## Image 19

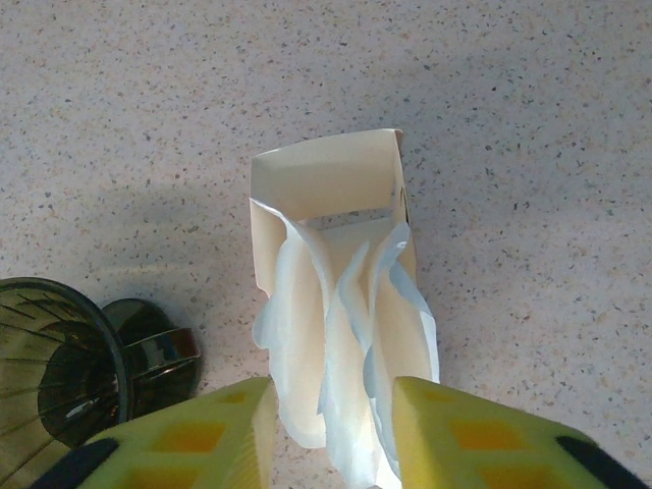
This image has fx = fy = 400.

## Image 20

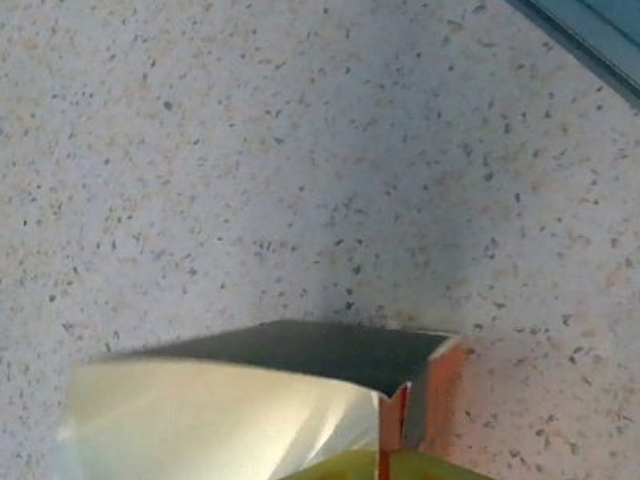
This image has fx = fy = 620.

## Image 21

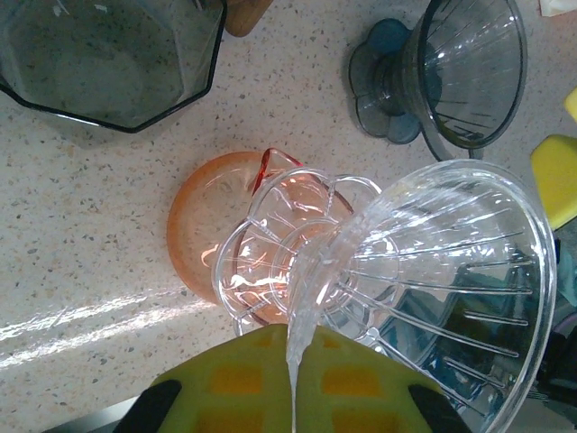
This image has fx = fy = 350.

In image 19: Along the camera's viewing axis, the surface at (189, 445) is 69 mm out.
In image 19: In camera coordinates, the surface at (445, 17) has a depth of 261 mm.
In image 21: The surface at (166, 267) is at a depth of 228 mm.
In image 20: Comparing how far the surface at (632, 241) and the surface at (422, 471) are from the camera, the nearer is the surface at (422, 471).
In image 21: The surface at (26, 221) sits 189 mm from the camera.
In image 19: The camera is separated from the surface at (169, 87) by 274 mm.
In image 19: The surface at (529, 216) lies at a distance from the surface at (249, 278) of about 169 mm.
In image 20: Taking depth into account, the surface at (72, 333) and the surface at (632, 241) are 223 mm apart.
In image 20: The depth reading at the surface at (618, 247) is 171 mm.
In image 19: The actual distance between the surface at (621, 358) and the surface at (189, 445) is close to 232 mm.
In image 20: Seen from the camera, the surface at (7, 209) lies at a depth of 300 mm.
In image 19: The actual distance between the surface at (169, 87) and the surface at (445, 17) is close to 192 mm.
